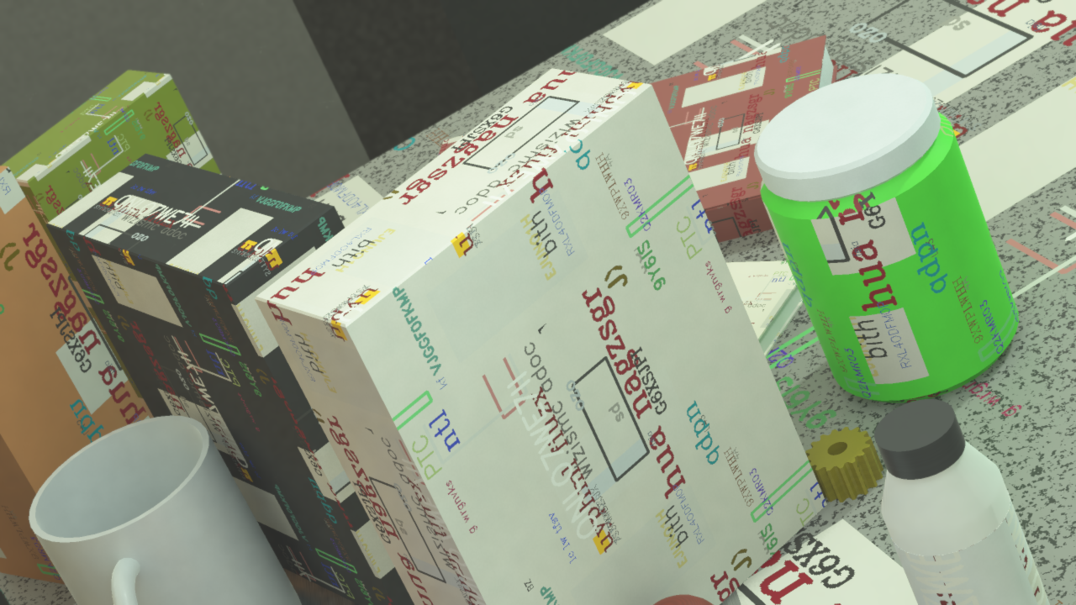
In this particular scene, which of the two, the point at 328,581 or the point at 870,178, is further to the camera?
the point at 328,581

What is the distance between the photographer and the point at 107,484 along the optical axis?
1211mm

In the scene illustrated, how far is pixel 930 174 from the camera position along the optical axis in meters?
1.109

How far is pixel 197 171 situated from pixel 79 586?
189mm

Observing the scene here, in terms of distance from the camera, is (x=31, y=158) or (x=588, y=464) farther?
(x=31, y=158)

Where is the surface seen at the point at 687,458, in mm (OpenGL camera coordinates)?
(59, -62, -1067)

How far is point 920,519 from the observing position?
0.959 meters

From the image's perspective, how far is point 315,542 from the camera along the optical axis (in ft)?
3.893

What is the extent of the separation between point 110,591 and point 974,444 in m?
0.372

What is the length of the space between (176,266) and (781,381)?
28.5 centimetres

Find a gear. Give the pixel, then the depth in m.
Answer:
(845, 464), 1.112 m

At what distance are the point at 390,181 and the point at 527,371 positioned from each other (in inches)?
21.88

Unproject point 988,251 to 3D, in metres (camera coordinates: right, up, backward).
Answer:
(0.192, 0.022, -1.146)

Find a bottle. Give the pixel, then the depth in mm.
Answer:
(952,513), 955 mm

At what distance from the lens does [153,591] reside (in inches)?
45.12

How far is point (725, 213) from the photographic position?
133.2 cm

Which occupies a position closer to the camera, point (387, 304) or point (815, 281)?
point (387, 304)

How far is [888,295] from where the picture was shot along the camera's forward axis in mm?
1126

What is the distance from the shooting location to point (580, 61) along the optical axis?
1587mm
